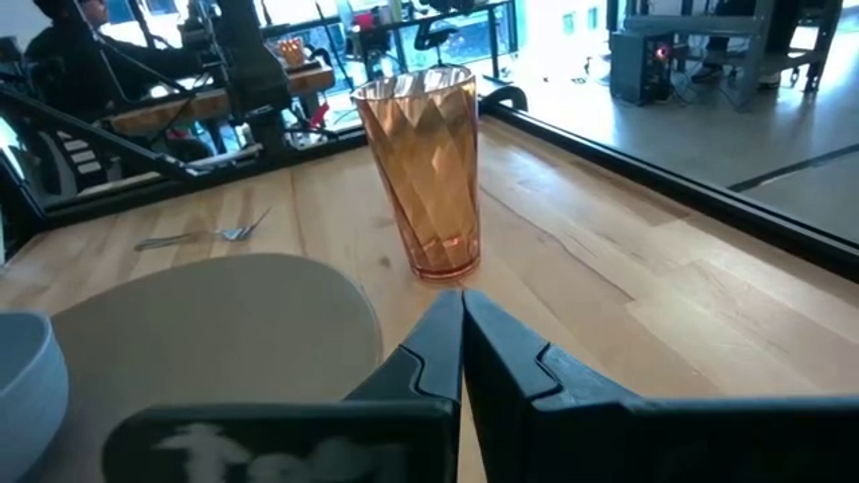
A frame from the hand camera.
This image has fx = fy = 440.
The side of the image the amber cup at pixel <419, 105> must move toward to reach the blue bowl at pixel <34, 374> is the left.
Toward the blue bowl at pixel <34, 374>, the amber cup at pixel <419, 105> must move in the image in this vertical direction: down.
